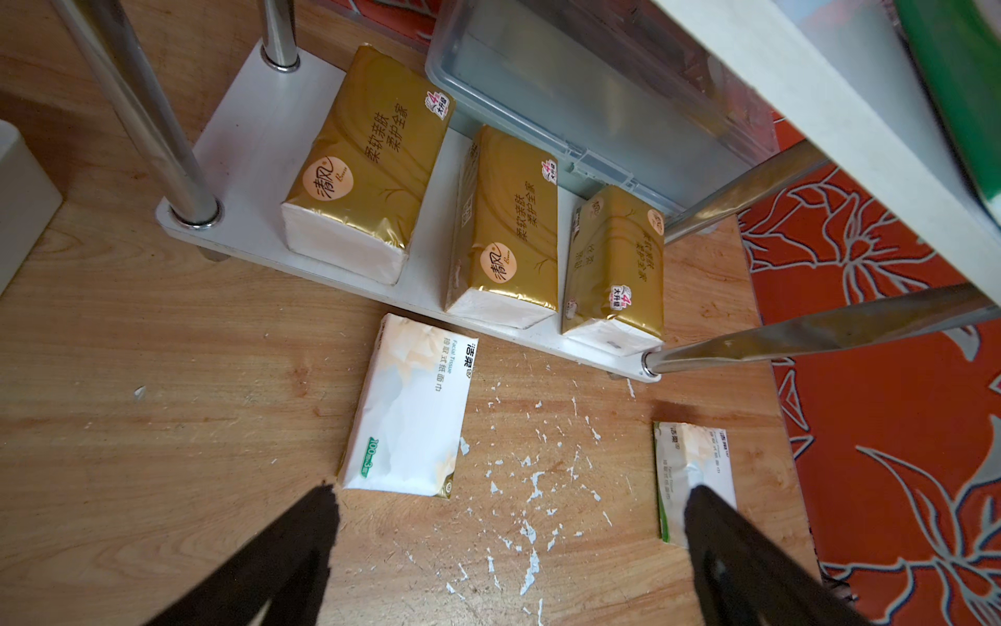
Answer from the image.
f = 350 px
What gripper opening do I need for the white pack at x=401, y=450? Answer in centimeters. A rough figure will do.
9
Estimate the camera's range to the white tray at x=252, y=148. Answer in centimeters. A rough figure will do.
29
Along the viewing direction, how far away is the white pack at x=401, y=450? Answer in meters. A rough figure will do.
0.28
